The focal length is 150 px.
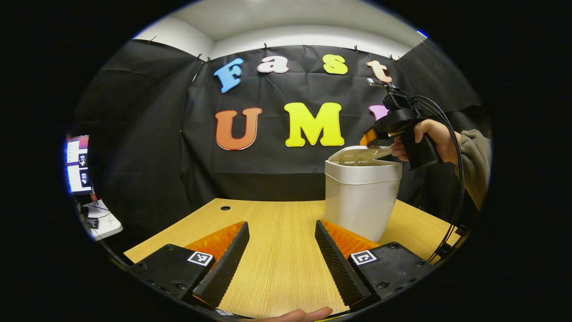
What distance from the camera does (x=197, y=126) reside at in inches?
28.83

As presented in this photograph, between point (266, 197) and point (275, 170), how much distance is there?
0.177 m

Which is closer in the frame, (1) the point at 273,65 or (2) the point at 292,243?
(2) the point at 292,243

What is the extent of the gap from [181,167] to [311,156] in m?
0.777

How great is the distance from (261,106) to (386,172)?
0.738 m

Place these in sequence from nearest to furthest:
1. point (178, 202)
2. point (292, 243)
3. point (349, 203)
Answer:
point (349, 203)
point (292, 243)
point (178, 202)

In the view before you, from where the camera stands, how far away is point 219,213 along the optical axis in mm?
540

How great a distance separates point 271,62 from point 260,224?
108.0cm

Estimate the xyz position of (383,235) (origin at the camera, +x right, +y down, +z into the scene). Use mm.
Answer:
(325, 261, 328)

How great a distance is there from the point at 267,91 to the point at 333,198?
2.505ft

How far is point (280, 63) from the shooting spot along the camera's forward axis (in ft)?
2.436

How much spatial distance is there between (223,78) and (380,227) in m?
1.191

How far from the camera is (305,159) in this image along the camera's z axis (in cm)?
75.1

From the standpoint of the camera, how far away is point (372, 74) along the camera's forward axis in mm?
689

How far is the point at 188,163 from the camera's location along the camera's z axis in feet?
2.392

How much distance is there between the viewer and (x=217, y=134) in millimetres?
748

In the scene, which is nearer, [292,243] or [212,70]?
[292,243]

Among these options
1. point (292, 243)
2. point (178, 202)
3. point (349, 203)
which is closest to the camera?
point (349, 203)

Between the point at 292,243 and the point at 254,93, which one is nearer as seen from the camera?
the point at 292,243

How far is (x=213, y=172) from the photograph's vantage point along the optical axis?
75.0 centimetres

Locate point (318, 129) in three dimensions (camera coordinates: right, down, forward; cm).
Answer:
(19.1, -21.8, 75.2)

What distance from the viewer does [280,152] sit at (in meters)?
0.759

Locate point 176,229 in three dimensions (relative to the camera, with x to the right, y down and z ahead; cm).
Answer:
(-38.5, 26.5, 35.4)
